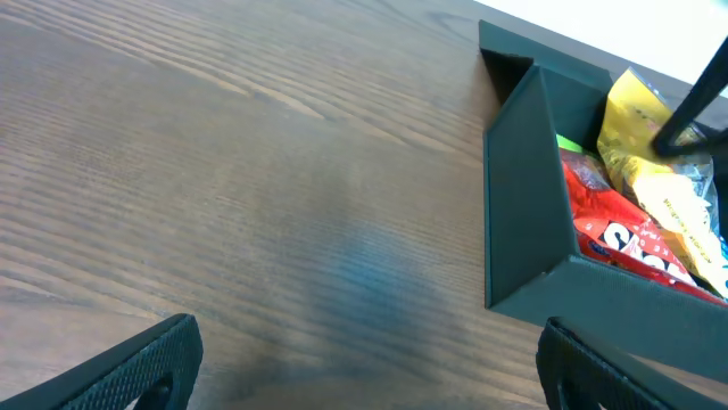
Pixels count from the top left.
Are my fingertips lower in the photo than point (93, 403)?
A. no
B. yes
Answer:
A. no
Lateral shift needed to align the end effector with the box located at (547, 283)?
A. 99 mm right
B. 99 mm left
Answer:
A. 99 mm right
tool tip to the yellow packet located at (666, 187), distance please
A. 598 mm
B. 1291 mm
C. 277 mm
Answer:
C. 277 mm
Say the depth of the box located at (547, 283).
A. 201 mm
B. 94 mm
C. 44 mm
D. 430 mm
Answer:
A. 201 mm
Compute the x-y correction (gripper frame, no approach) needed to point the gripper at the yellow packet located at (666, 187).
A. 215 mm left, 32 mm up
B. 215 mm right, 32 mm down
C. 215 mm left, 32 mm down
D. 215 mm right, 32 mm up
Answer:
B. 215 mm right, 32 mm down
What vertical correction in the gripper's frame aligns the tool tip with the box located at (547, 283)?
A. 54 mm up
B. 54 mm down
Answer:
B. 54 mm down
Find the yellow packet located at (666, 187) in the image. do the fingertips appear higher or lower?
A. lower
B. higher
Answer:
A. lower
